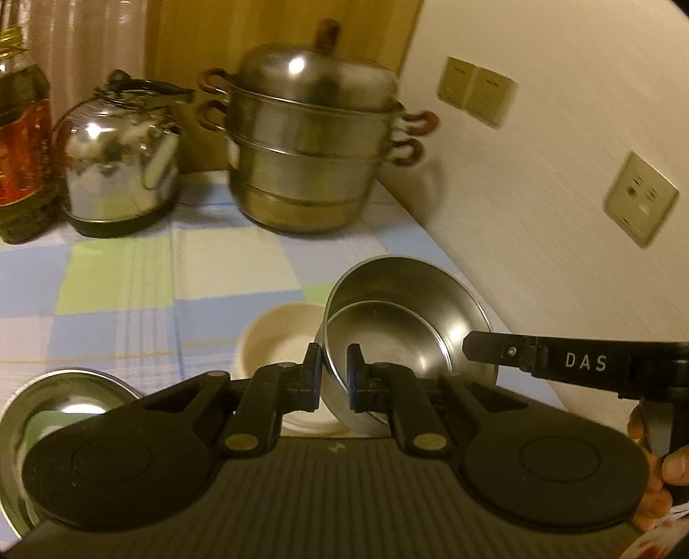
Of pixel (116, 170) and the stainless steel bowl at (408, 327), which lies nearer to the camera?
Weighing pixel (116, 170) against the stainless steel bowl at (408, 327) for camera distance, the nearer is the stainless steel bowl at (408, 327).
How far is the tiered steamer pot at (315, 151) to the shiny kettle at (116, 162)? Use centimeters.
As the crow flies, the tiered steamer pot at (315, 151) to the shiny kettle at (116, 162) is 29cm.
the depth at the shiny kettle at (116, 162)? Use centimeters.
The shiny kettle at (116, 162) has a depth from the camera of 36cm.
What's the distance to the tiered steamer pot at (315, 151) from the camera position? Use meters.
Relative to the camera, the tiered steamer pot at (315, 151) sits at a depth of 0.41m.
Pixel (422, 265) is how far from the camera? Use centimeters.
In camera coordinates, pixel (422, 265) has a depth of 21cm.
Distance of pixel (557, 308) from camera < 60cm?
Yes
